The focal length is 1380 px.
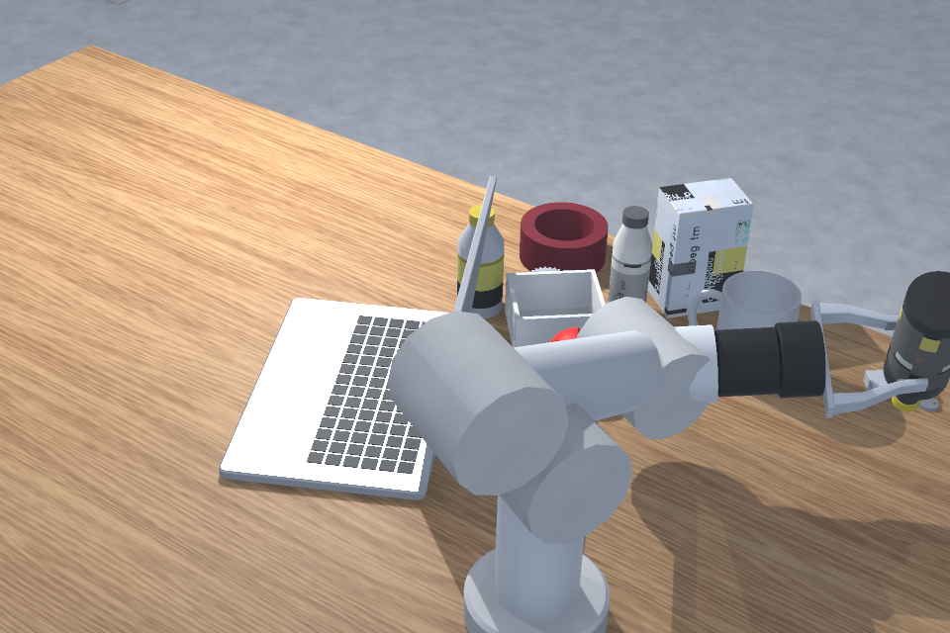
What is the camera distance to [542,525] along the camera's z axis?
112.1 cm

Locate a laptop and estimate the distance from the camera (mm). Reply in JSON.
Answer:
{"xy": [340, 398], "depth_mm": 1511}

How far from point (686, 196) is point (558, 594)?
0.58 m

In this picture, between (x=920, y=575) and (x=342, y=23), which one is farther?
(x=342, y=23)

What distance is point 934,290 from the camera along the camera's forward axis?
4.241 ft

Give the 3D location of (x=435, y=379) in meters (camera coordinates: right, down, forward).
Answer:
(-0.030, 0.048, 1.052)

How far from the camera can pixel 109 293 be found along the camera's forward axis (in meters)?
1.69

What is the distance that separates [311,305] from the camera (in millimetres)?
1655

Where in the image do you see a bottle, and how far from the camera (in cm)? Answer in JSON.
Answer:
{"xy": [631, 256], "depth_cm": 160.4}

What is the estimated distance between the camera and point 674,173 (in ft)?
11.07

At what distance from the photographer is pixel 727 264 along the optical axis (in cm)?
164.2

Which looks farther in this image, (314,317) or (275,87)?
(275,87)

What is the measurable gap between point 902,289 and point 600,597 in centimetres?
193.8

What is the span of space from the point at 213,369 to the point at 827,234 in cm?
195.0

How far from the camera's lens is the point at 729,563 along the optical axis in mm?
1337

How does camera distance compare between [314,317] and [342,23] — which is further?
[342,23]

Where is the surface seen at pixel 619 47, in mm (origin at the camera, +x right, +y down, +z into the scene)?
(416, -770, 3960)

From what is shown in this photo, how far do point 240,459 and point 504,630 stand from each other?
14.35 inches

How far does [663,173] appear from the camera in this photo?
3374mm
